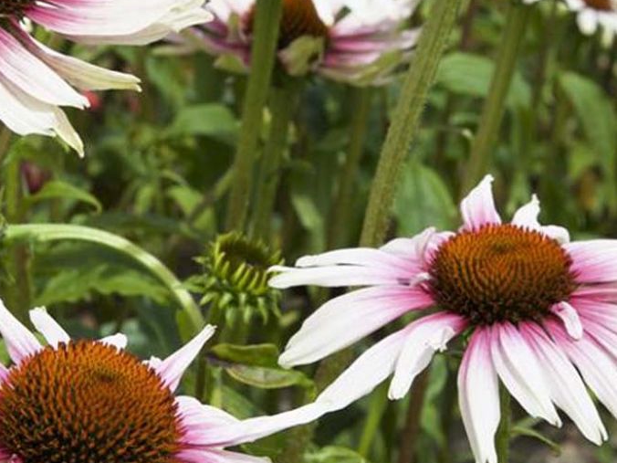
Query: The thick green stem near (254, 101) and the bright orange disc florets near (89, 421): which of them is farther from the lens?
Result: the thick green stem
Query: Distance from the thick green stem near (254, 101) to the bright orange disc florets near (89, 421)?
Result: 26.1 centimetres
